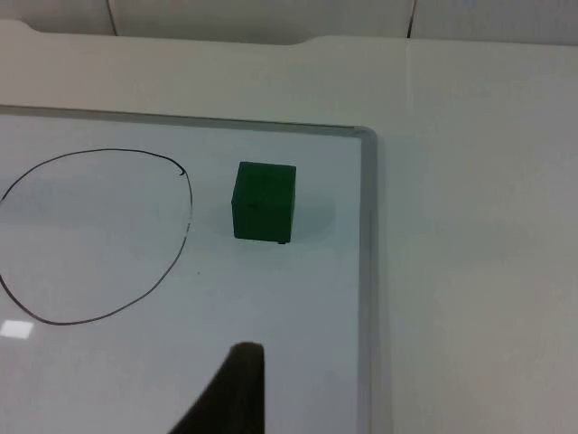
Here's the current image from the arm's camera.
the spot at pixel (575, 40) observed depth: 28.3 in.
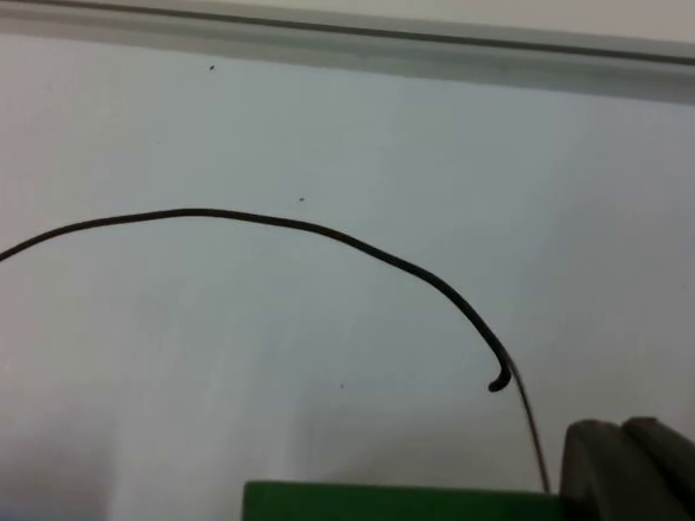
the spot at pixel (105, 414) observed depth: 7.2 in.
